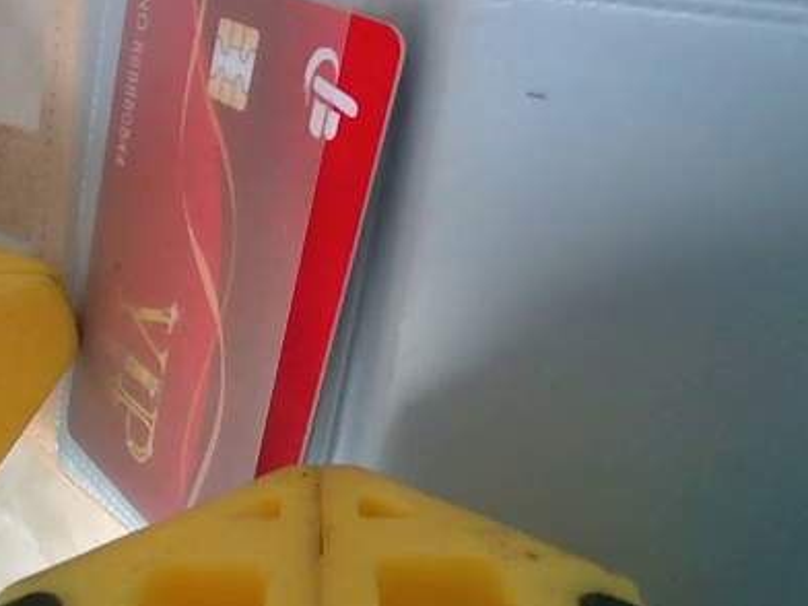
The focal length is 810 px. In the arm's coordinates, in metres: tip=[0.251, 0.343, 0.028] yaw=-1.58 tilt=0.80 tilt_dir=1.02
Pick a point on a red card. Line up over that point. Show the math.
Red card: pixel (252, 93)
Where the gripper would land: (364, 486)
Error right in the image ≈ -0.017 m
Error up in the image ≈ 0.048 m
Image right, in the arm's axes = (cos(yaw), sin(yaw)) = (cos(-1.58), sin(-1.58)) = (-0.009, -1.000)
Image up, in the arm's axes = (-sin(yaw), cos(yaw)) = (1.000, -0.009)
Move = error right · image right + error up · image up = -0.017 · (-0.009, -1.000) + 0.048 · (1.000, -0.009) = (0.048, 0.017) m
New position = tip + move = (0.251, 0.343) + (0.048, 0.017) = (0.299, 0.360) m
Distance to move = √(0.048² + 0.017²) = 0.051 m
Lined up before the move (within 0.02 m)? 0.051 ≥ 0.02, so no
